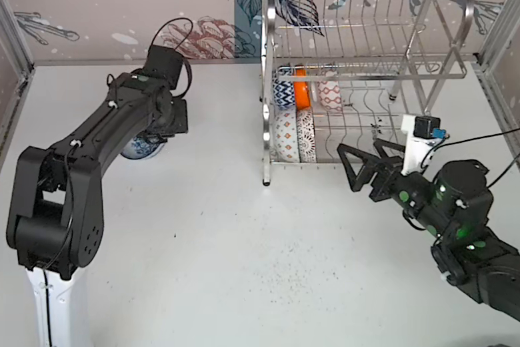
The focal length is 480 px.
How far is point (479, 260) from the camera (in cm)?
61.3
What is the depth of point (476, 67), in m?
1.26
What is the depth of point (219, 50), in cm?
128.4
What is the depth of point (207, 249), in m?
0.92
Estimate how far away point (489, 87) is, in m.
1.25
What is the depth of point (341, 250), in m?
0.92
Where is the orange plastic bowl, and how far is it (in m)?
(303, 98), 1.013 m
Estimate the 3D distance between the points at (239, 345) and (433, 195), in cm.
40.6
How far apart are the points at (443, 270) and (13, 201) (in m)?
0.55
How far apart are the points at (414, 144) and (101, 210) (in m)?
0.46
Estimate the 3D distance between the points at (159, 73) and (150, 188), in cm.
31.1
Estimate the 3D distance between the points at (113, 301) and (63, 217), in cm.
39.5
